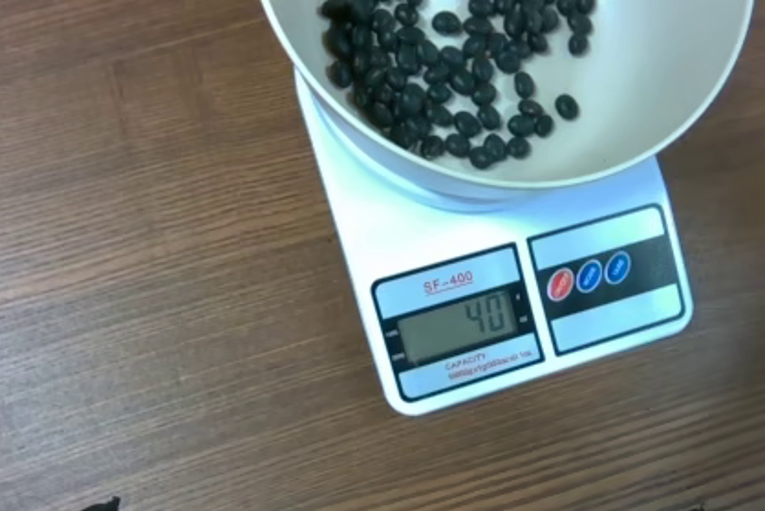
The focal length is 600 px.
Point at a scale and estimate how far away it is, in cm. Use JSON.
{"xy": [515, 290], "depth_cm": 26.6}
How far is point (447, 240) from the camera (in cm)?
26.0
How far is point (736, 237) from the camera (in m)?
0.304
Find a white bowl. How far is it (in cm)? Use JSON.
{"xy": [645, 81], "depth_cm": 23.2}
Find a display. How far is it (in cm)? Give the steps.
Location: (471, 321)
Edges: (402, 343), (510, 309)
Apparent size = sqrt((510 - 402)^2 + (343 - 309)^2) = 113 px
Real size ≈ 5.1 cm
Depth = focal length * real size / apparent size = 600 * 5.1 / 113 = 27.1 cm
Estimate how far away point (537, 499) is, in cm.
28.3
